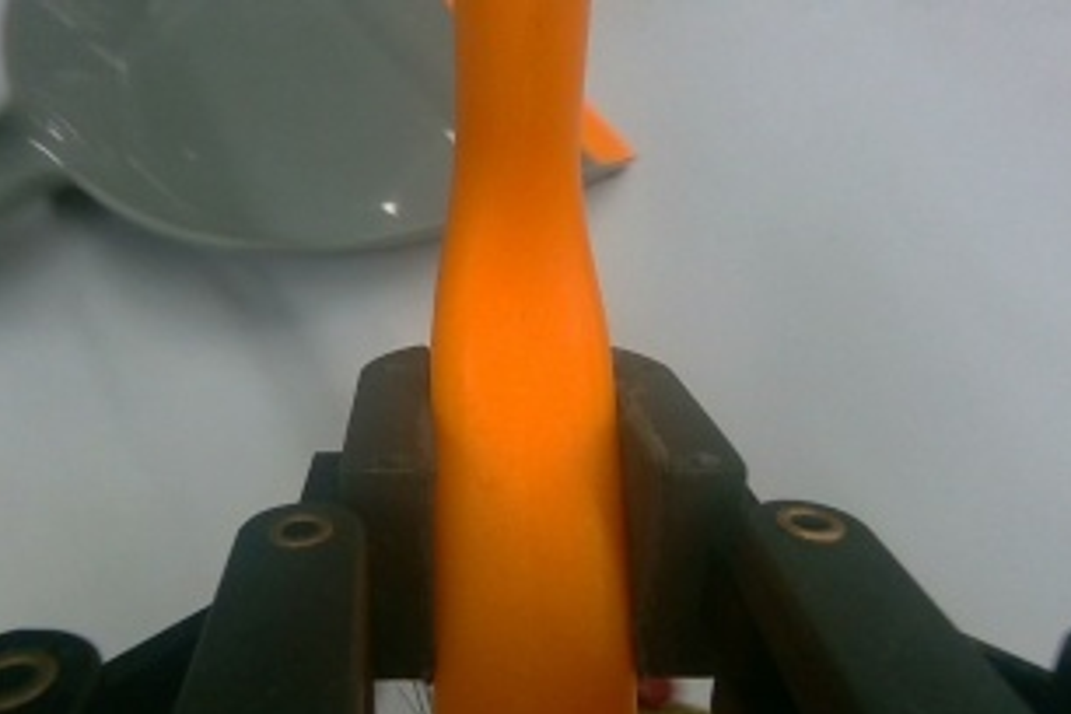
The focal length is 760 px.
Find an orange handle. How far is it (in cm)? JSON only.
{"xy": [533, 673], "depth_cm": 7.5}
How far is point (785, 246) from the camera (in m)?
0.23
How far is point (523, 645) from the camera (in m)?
0.07
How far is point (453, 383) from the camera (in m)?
0.07
